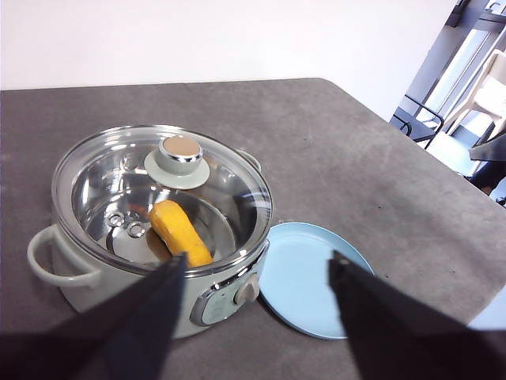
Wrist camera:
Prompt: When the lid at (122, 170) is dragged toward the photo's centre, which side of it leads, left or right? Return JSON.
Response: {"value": "right"}

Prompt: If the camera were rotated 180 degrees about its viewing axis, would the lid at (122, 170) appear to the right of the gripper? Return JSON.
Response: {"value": "yes"}

